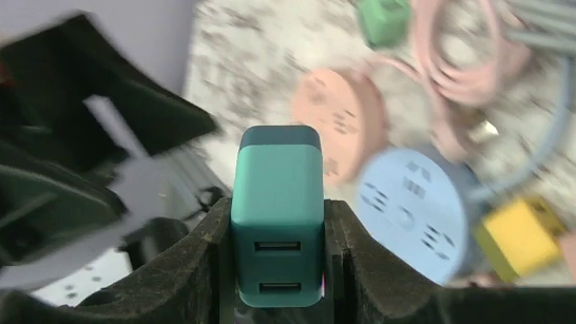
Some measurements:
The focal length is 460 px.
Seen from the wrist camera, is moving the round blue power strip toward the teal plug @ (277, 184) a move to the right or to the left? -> left
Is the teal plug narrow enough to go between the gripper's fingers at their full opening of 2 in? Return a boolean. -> True
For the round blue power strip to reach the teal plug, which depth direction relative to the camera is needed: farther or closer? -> closer
